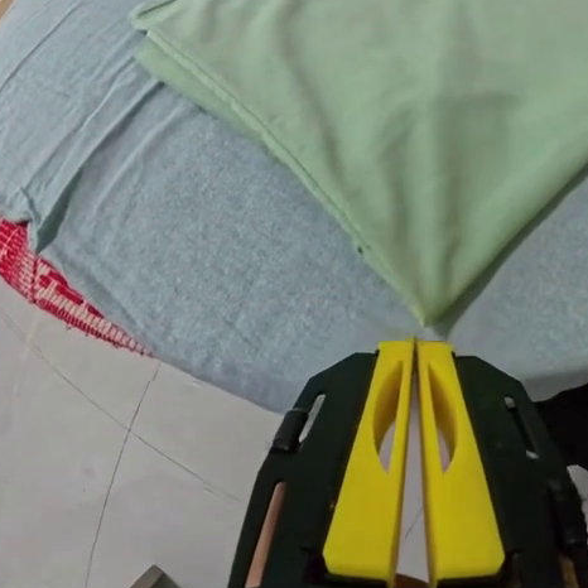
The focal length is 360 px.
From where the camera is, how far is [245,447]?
3.415ft

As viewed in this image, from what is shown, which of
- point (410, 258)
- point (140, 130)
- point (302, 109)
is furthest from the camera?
point (140, 130)

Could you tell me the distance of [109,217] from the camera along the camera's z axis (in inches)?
9.75

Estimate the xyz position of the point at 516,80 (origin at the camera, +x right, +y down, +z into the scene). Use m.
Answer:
(0.151, -0.172, 0.210)

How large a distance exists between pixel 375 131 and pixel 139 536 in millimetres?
1417

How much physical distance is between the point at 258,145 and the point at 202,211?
57mm

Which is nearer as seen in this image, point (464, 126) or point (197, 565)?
point (464, 126)

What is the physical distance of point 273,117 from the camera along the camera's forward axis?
0.704 feet

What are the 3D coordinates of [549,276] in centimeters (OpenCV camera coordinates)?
(15.5, -1.6, 18.2)

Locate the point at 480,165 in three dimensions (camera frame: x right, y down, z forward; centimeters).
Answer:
(10.8, -8.3, 19.2)

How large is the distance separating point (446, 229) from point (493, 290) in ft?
0.160

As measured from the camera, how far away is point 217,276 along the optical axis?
220 millimetres

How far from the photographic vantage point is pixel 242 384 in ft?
0.674

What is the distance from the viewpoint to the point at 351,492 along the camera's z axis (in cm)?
6.7

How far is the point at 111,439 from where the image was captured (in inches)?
44.92

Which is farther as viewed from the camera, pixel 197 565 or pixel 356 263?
pixel 197 565

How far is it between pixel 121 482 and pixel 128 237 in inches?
47.70

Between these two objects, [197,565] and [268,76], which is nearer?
[268,76]

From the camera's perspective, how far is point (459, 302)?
0.621 feet

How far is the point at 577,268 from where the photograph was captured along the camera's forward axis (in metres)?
0.179

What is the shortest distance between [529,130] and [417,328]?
0.533ft

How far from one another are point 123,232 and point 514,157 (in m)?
0.263

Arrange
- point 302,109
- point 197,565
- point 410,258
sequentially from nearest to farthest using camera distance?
1. point 410,258
2. point 302,109
3. point 197,565
